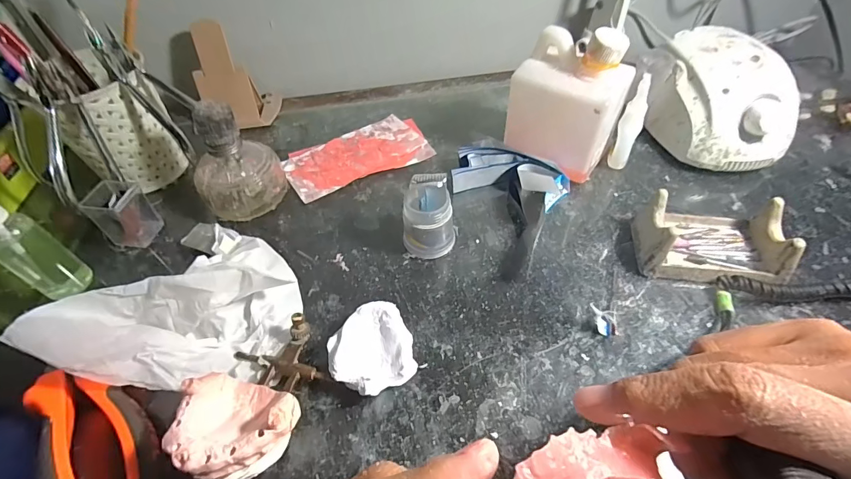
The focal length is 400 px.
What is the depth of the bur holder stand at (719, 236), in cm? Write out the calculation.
Opposite edges: (631, 232), (806, 244)
Physical span ≈ 13.7 cm
Apparent span = √((806 - 631)² + (244 - 232)²) = 175 px
Distance from the camera = focal length × physical span / apparent span = 400 × 13.7 / 175 = 31.3 cm
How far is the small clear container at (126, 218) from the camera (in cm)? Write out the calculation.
Opposite edges: (96, 186), (153, 241)
Physical span ≈ 7.1 cm
Apparent span = √((153 - 96)² + (241 - 186)²) = 79 px
Distance from the camera = focal length × physical span / apparent span = 400 × 7.1 / 79 = 35.9 cm
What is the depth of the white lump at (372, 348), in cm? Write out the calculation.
Opposite edges: (373, 301), (373, 396)
Physical span ≈ 6.5 cm
Apparent span = 396 - 301 = 95 px
Distance from the camera = focal length × physical span / apparent span = 400 × 6.5 / 95 = 27.4 cm
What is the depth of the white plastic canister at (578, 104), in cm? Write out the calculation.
Opposite edges: (567, 30), (506, 145)
Physical span ≈ 12.0 cm
Apparent span = √((567 - 506)² + (145 - 30)²) = 130 px
Distance from the camera = focal length × physical span / apparent span = 400 × 12.0 / 130 = 36.9 cm
